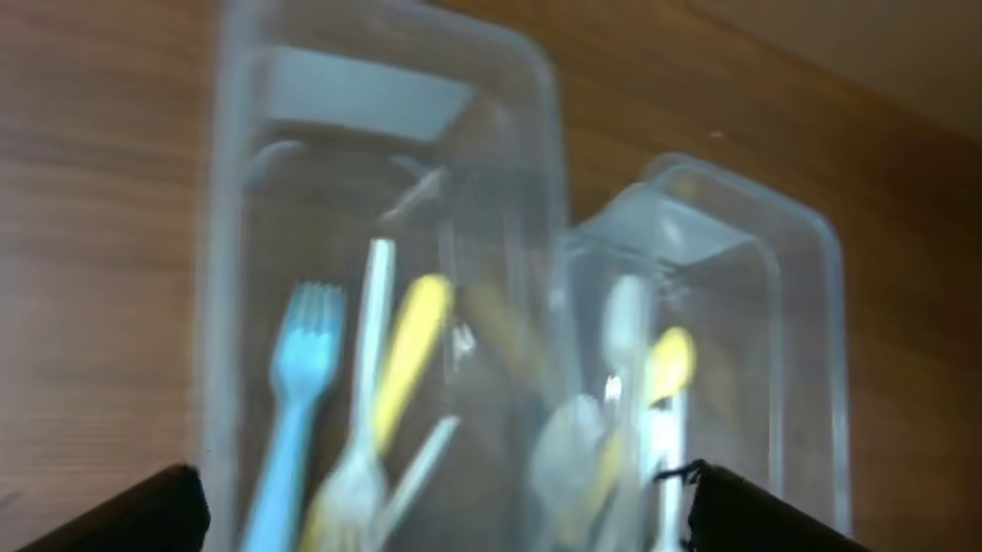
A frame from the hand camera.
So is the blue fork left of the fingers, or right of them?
left
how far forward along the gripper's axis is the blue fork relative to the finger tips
roughly 15.4 centimeters
